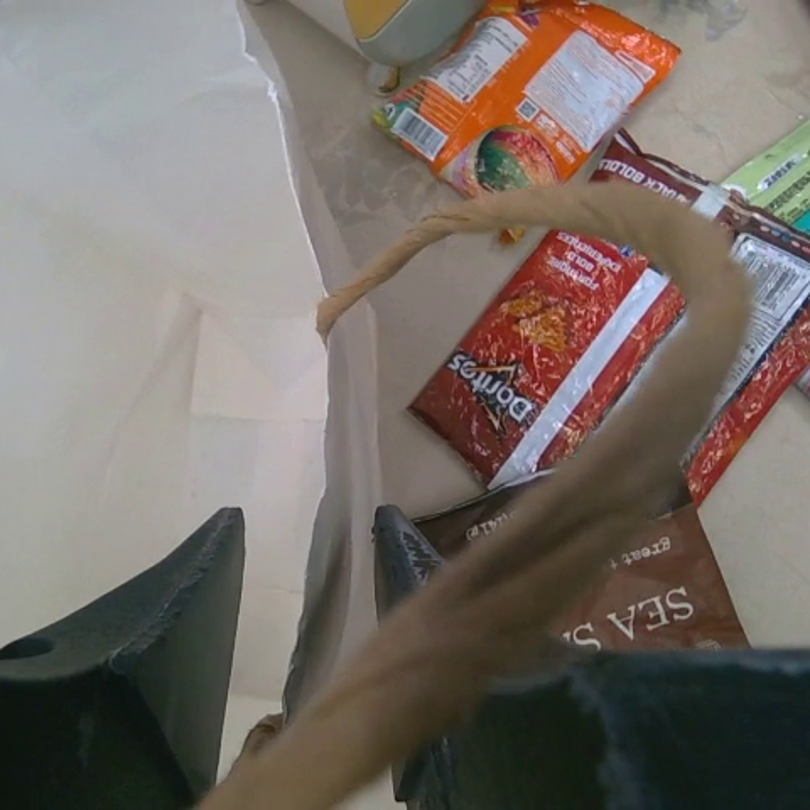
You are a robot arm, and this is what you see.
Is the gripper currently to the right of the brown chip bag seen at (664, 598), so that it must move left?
no
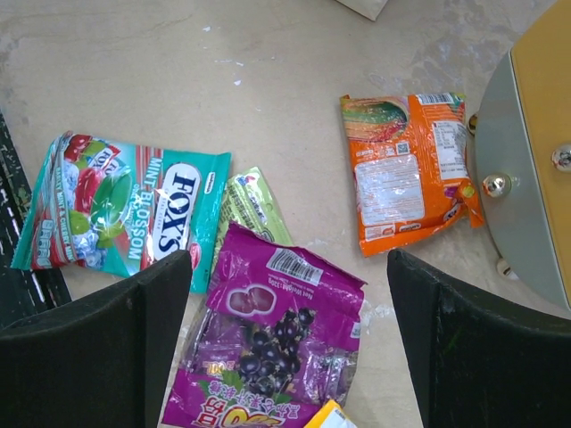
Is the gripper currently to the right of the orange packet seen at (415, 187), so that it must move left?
no
